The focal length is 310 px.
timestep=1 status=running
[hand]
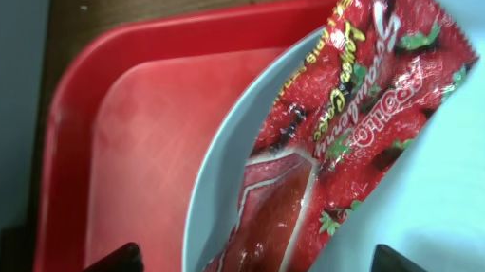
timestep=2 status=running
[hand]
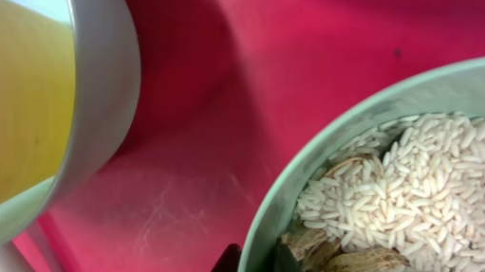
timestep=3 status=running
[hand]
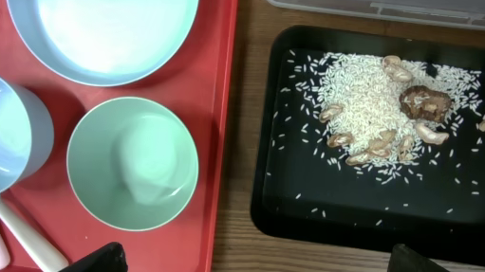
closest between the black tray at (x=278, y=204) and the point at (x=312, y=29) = the point at (x=312, y=29)
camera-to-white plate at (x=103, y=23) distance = 31.4 cm
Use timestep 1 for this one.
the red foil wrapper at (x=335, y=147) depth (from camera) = 10.0 cm
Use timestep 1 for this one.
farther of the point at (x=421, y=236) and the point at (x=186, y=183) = the point at (x=186, y=183)
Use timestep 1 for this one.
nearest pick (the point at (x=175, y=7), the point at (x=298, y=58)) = the point at (x=298, y=58)
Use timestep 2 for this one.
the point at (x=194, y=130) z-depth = 12.2 cm
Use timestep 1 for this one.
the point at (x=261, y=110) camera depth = 11.7 cm
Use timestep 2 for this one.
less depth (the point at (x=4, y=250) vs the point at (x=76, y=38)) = the point at (x=76, y=38)
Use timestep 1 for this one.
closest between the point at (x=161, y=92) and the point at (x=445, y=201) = the point at (x=445, y=201)
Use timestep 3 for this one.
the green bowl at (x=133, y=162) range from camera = 32.0 cm
